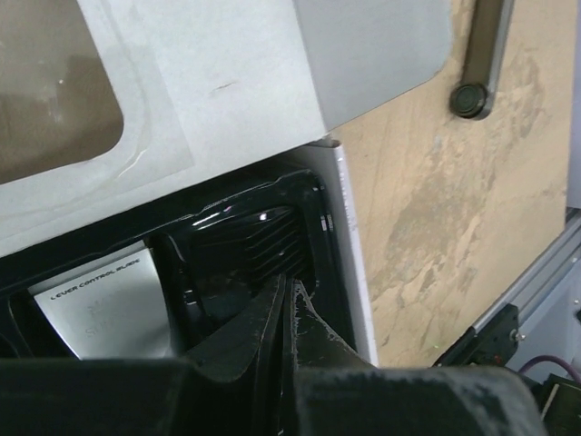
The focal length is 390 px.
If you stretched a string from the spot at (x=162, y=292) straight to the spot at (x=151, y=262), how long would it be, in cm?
1.3 cm
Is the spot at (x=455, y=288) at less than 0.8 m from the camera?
yep
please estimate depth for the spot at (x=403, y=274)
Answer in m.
0.305 m
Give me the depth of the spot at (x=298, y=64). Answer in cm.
14.1 cm
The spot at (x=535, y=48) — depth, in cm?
34.9 cm
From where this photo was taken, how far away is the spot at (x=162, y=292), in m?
0.148 m
